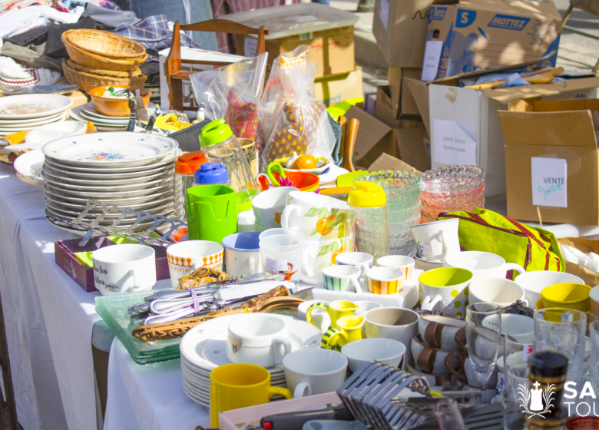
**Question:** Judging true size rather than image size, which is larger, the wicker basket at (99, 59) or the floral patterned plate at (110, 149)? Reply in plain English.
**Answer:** It's the floral patterned plate.

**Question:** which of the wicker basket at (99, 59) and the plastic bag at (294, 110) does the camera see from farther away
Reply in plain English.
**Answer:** The wicker basket is farther.

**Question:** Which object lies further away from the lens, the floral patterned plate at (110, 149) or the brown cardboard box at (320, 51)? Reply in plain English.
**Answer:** Looks like the brown cardboard box.

